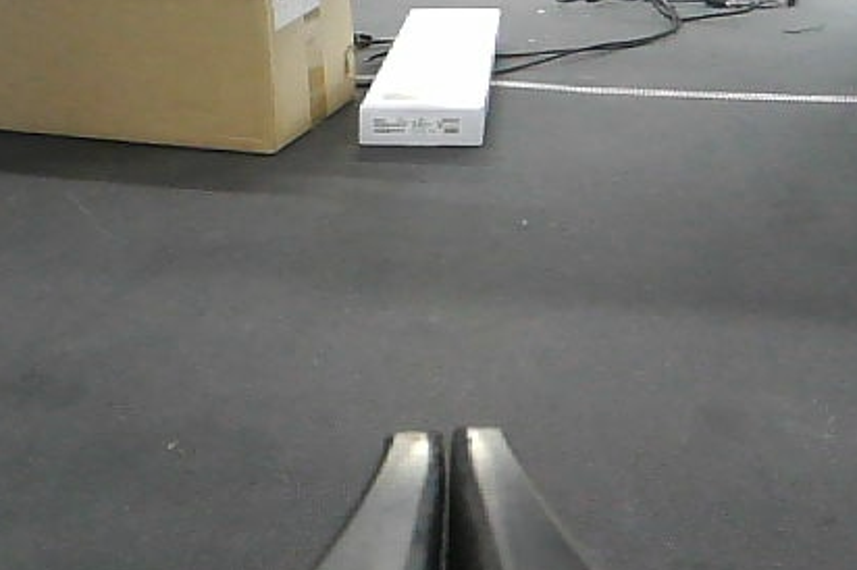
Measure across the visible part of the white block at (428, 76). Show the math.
Physical size ~ 13.5 cm
Edges: (377, 76), (489, 76)
Size in pixels = 489 - 377 = 112 px
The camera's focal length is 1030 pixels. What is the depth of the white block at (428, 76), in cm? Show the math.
Depth = focal length * physical size / size in pixels = 1030 * 13.5 / 112 = 124.2 cm
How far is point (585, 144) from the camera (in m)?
1.146
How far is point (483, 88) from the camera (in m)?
1.186
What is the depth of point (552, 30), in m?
1.738
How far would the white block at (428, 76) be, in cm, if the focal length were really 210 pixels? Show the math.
Depth = focal length * physical size / size in pixels = 210 * 13.5 / 112 = 25.3 cm
